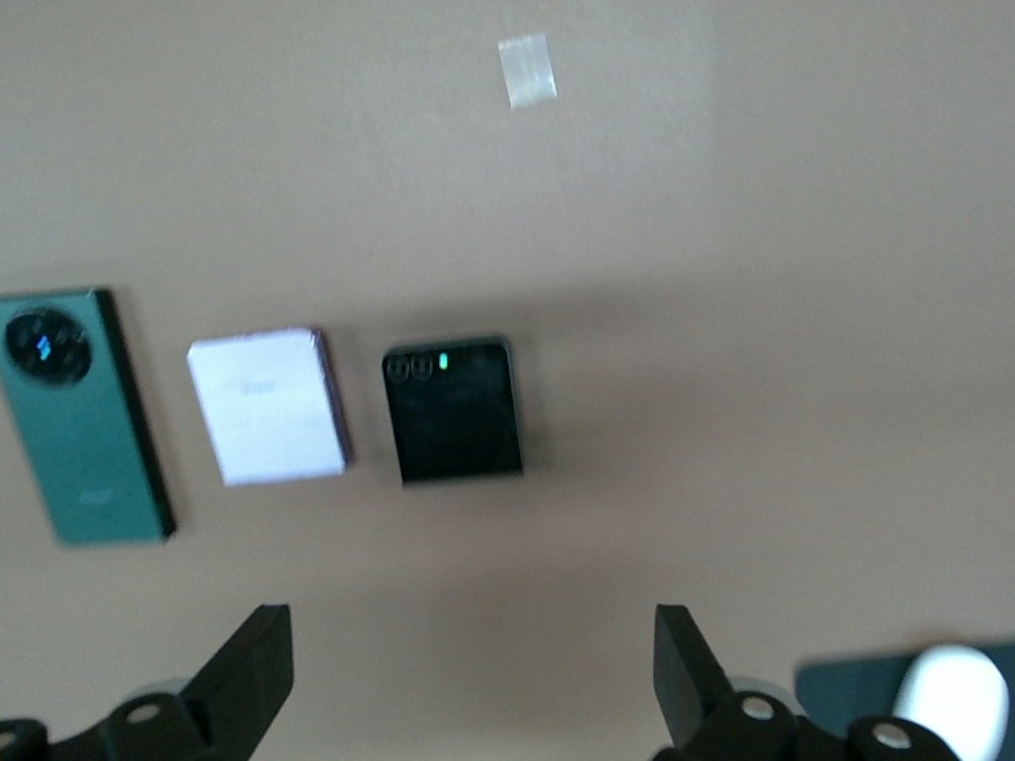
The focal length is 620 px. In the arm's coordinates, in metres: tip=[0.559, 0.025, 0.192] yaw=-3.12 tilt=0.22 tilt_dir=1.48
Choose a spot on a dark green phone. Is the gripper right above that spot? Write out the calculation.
Dark green phone: pixel (65, 365)
Going straight down, the gripper lands at: (501, 397)
Offset right in the picture ~ -0.245 m
Offset up in the picture ~ 0.021 m
Picture right, in the arm's axes = (cos(yaw), sin(yaw)) = (cos(-3.12), sin(-3.12)) = (-1.000, -0.022)
Picture up, in the arm's axes = (-sin(yaw), cos(yaw)) = (0.022, -1.000)
Move = offset right * picture right + offset up * picture up = -0.245 * (-1.000, -0.022) + 0.021 * (0.022, -1.000) = (0.245, -0.016) m
New position = tip + move = (0.559, 0.025) + (0.245, -0.016) = (0.804, 0.009) m
Distance to move = sqrt(0.245**2 + (-0.016)**2) = 0.246 m
Lined up (within 0.02 m)? 0.246 >= 0.02, so no
